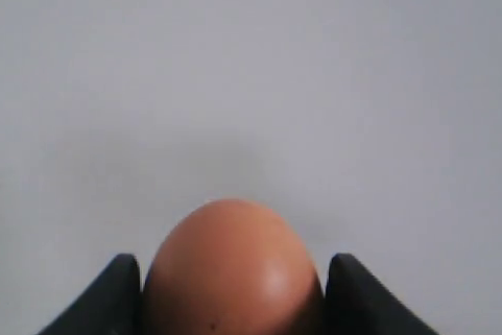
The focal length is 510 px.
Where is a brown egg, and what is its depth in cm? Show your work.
Position in the image: (233, 303)
Opposite edges: (143, 312), (321, 312)
Apparent size = 321 - 143 = 178 px
Real size ~ 3.7 cm
Depth = focal length * real size / apparent size = 510 * 3.7 / 178 = 10.6 cm
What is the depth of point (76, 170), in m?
0.494
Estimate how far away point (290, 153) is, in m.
0.407
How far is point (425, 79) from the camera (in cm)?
35.4
